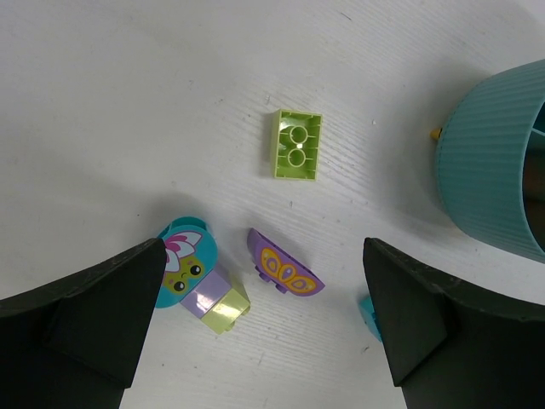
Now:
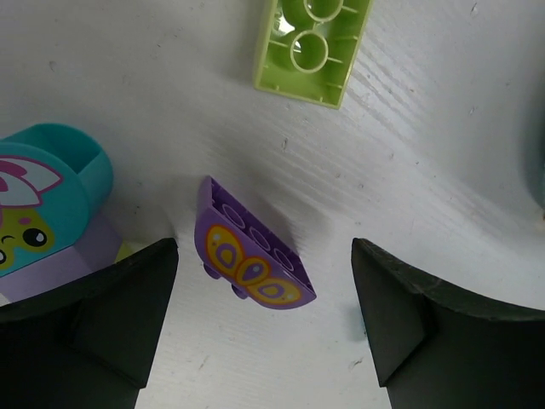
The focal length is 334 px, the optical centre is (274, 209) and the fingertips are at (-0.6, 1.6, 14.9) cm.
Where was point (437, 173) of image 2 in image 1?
[380, 206]
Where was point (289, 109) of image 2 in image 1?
[290, 186]
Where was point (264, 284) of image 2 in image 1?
[294, 280]
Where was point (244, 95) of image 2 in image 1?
[268, 182]
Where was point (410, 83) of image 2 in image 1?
[351, 161]
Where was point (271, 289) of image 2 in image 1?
[298, 283]
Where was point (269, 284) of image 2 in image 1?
[297, 280]
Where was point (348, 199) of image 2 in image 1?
[332, 230]
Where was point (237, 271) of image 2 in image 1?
[278, 273]
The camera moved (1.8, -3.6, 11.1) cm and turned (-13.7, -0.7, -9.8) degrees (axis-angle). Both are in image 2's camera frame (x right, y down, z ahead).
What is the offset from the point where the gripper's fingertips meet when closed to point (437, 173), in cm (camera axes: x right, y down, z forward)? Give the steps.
Match in image 1: (380, 206)
Lens distortion: small
Without the rotation = (380, 206) rotated by (13.7, 0.7, 9.8) degrees = (393, 144)
Parallax in x = 393 - 437 = -44 px
Pixels from centre = 393 - 274 = 119 px
Depth = (focal length * move right - pixels from centre * move ahead) / parallax = (334 * 1.8 - 119 * 11.1) / (-44) = (601.2 - 1320.9) / (-44) = -719.7 / (-44) = 16.4 cm
Right of the camera = (x - centre x) * depth / focal length = (437 - 274) * 16.4 / 334 = 8.0 cm
Down from the camera = (y - centre y) * depth / focal length = (173 - 209) * 16.4 / 334 = -1.8 cm
Offset = (right, down, depth) - fingertips = (8.0, -1.8, 16.4) - (-0.6, 1.6, 14.9) = (8.6, -3.4, 1.5) cm
Would the fingertips close on that exact spot? no
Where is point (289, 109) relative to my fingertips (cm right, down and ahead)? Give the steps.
Match in image 1: (290, 186)
Lens distortion: small
Without the rotation = (290, 186) rotated by (13.7, 0.7, 9.8) degrees = (306, 107)
Parallax in x = 306 - 289 = 17 px
Pixels from centre = 306 - 274 = 32 px
Depth = (focal length * move right - pixels from centre * move ahead) / parallax = (334 * 1.8 - 32 * 11.1) / 17 = (601.2 - 355.2) / 17 = 246 / 17 = 14.5 cm
Right of the camera = (x - centre x) * depth / focal length = (289 - 274) * 14.5 / 334 = 0.7 cm
Down from the camera = (y - centre y) * depth / focal length = (109 - 209) * 14.5 / 334 = -4.3 cm
Offset = (right, down, depth) - fingertips = (0.7, -4.3, 14.5) - (-0.6, 1.6, 14.9) = (1.3, -5.9, -0.4) cm
Would the fingertips close on that exact spot? no
